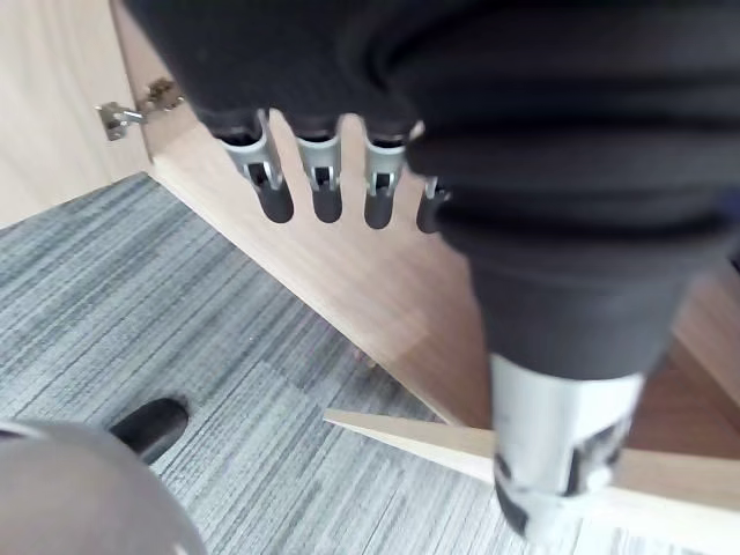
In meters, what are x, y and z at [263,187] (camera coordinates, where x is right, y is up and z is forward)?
(-0.045, 0.038, 0.136)

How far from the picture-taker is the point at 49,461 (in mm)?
172

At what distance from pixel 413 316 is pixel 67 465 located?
1.554 ft

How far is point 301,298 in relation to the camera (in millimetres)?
584

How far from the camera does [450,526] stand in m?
0.598

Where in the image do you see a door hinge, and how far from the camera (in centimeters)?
[138,111], 38.8 centimeters

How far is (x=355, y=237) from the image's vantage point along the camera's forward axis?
57.7 cm

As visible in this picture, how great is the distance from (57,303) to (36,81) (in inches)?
11.30

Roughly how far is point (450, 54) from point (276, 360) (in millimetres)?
552

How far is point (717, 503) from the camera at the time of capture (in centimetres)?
8.1

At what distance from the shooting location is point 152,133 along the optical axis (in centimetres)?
43.6

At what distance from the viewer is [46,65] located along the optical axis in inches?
10.86

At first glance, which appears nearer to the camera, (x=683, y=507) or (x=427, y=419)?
(x=683, y=507)

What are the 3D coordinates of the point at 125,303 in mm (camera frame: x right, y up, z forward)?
(-348, -24, 481)

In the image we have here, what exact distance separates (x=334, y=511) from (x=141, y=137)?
22.74 inches

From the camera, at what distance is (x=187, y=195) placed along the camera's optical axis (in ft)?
1.713

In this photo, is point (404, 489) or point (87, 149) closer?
point (87, 149)

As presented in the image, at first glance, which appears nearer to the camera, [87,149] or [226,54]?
[226,54]
